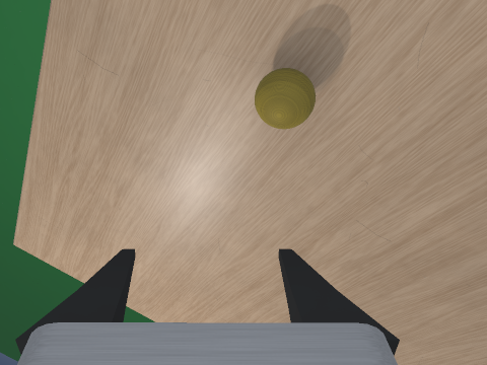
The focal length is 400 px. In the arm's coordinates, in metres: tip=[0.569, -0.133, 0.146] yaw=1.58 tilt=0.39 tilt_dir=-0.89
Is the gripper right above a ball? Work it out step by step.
Ball: at (284, 99)
Where the gripper would land: (264, 105)
Gap right in the picture ~ 0.011 m
Gap up in the picture ~ 0.007 m
Picture right, in the arm's axes = (cos(yaw), sin(yaw)) = (cos(1.58), sin(1.58)) = (-0.009, 1.000)
Picture up, in the arm's axes = (-sin(yaw), cos(yaw)) = (-1.000, -0.009)
Move = gap right * picture right + gap up * picture up = 0.011 * (-0.009, 1.000) + 0.007 * (-1.000, -0.009) = (-0.007, 0.011) m
Goal = tip + move = (0.569, -0.133) + (-0.007, 0.011) = (0.562, -0.122) m
Length of the move = sqrt((-0.007)**2 + 0.011**2) = 0.013 m
Lined up (within 0.02 m)? 0.013 < 0.02, so yes
